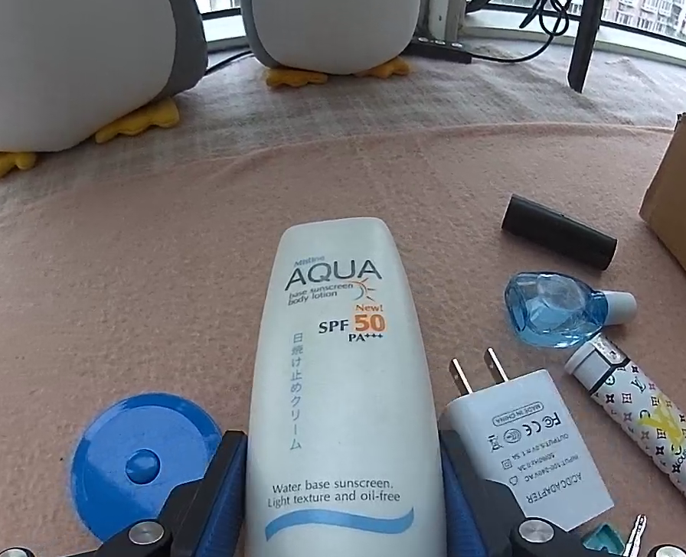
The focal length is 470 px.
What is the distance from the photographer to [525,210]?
0.618 feet

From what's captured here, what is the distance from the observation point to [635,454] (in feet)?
0.419

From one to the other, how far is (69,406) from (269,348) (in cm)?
7.9

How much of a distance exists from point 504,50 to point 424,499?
0.391 metres

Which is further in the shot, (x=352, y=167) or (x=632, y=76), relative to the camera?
(x=632, y=76)

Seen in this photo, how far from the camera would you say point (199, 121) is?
269 mm

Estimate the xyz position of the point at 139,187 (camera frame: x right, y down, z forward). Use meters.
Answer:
(-0.101, -0.047, 0.219)

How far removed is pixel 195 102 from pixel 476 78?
0.200m

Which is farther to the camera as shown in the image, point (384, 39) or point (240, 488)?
point (384, 39)

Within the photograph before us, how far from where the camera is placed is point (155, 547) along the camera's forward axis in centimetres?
6.7

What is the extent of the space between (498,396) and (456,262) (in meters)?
0.077

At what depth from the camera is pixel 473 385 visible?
0.147m

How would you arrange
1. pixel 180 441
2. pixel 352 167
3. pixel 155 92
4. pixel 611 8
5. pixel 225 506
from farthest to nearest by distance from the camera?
pixel 611 8 > pixel 155 92 > pixel 352 167 > pixel 180 441 > pixel 225 506

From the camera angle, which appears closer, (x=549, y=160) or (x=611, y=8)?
(x=549, y=160)

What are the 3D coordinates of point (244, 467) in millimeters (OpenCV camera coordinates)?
(-24, 45, 104)

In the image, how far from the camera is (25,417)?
0.133 m

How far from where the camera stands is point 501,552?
2.67 inches

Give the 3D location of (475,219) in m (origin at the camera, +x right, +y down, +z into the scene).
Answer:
(0.059, -0.027, 0.204)

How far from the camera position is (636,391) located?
133 mm

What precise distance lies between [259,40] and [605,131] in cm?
24.0

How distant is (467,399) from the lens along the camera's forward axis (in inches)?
4.66

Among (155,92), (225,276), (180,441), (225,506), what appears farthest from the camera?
(155,92)

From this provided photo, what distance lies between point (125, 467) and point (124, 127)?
217mm
